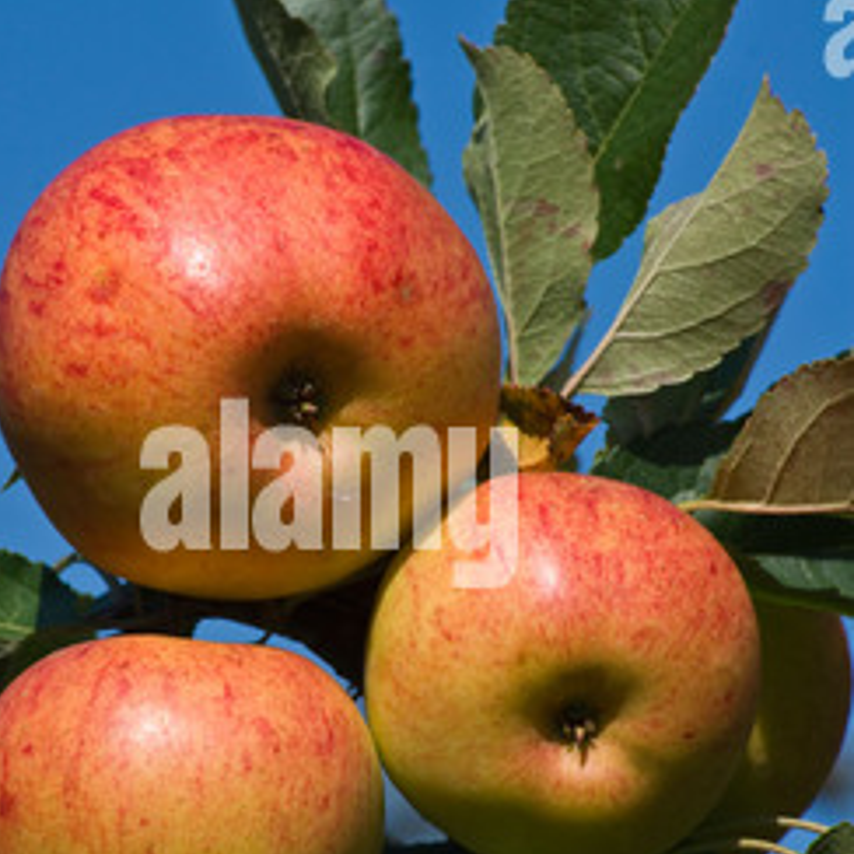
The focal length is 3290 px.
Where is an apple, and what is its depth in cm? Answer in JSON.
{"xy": [243, 334], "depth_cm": 46.4}
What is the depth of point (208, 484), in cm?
45.9
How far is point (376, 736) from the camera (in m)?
0.477
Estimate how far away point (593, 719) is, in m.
0.467
